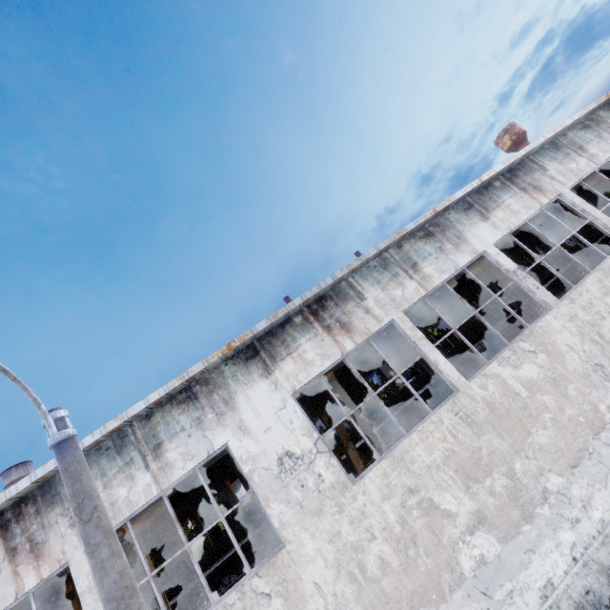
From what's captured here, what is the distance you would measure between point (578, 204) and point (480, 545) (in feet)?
37.2

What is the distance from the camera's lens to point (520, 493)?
23.7ft

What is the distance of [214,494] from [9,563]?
18.3 m

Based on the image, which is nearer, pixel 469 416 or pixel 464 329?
pixel 469 416

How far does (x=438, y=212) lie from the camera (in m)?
10.3

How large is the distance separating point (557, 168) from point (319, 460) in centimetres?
1344

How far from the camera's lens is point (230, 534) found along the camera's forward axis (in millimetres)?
7098

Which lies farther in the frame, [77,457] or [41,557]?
[41,557]

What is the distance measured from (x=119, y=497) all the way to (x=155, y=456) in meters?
1.12

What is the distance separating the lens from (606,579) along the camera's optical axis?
21.5 ft

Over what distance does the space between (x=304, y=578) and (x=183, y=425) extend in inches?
174

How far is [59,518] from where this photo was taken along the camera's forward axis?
7.13m

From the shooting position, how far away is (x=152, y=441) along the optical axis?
7781 millimetres

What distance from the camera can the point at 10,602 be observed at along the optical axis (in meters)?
6.52

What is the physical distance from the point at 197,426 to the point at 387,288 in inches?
263

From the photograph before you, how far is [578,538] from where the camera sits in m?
6.88

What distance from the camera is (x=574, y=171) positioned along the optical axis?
1144 cm

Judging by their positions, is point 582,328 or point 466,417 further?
point 582,328

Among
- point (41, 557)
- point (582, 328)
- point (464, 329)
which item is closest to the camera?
point (41, 557)

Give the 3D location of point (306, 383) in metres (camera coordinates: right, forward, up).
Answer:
(0.04, 8.45, -2.18)

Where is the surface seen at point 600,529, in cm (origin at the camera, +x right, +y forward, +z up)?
(673, 693, -510)

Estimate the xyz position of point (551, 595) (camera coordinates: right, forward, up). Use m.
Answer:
(5.23, 6.48, -6.16)

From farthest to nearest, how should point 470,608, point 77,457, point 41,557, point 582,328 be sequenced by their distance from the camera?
point 582,328 → point 41,557 → point 470,608 → point 77,457
